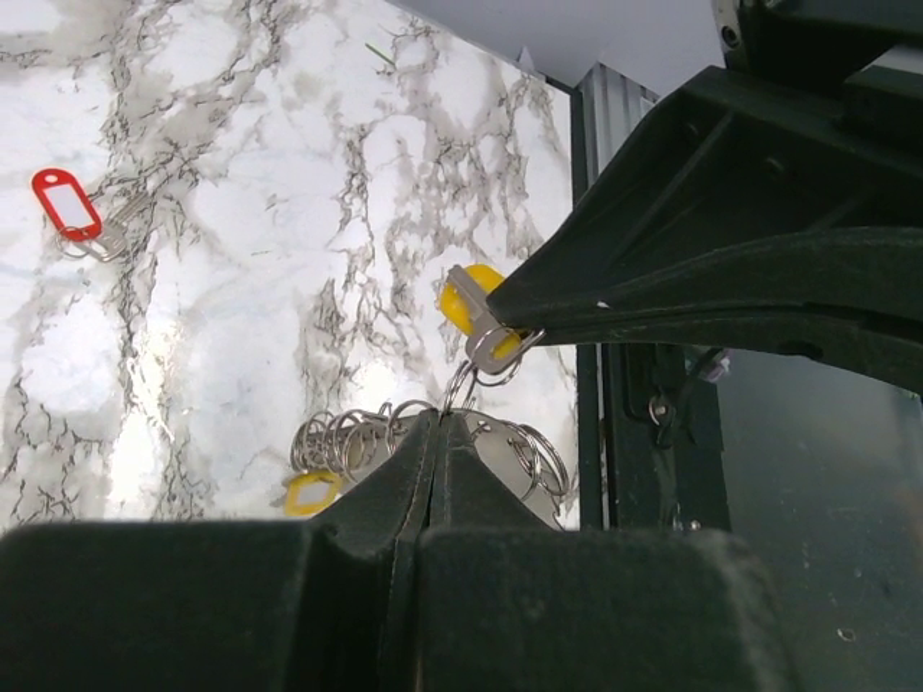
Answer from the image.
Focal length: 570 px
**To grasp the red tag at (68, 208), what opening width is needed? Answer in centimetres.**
2.2 cm

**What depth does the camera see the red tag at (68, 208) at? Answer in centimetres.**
32.2 cm

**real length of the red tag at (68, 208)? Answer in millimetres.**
48 mm

